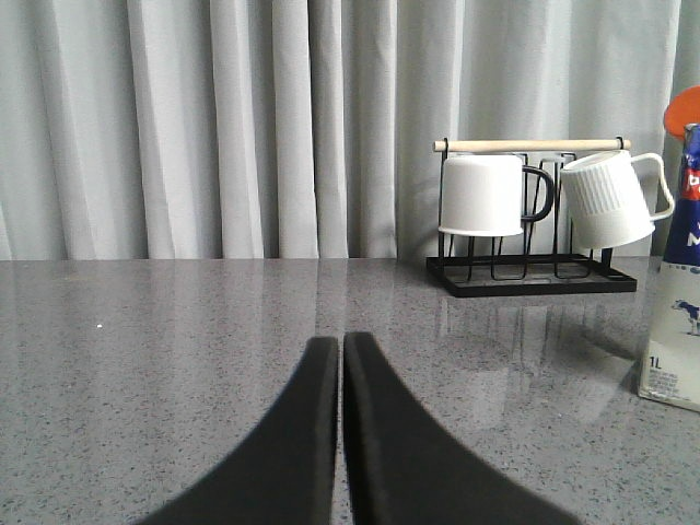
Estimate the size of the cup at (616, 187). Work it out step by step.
Real size ≈ 10.6 cm
Endpoints: (607, 152), (630, 242)
Size in the image = √((630 - 607)² + (242 - 152)²) = 93 px
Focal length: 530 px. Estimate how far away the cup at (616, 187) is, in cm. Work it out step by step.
Distance from the camera = focal length × real size / size in the image = 530 × 10.6 / 93 = 60.4 cm
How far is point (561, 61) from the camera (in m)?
0.734
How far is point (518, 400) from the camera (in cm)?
40.5
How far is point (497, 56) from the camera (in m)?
0.745
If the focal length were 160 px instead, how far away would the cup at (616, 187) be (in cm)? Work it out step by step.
Distance from the camera = focal length × real size / size in the image = 160 × 10.6 / 93 = 18.2 cm
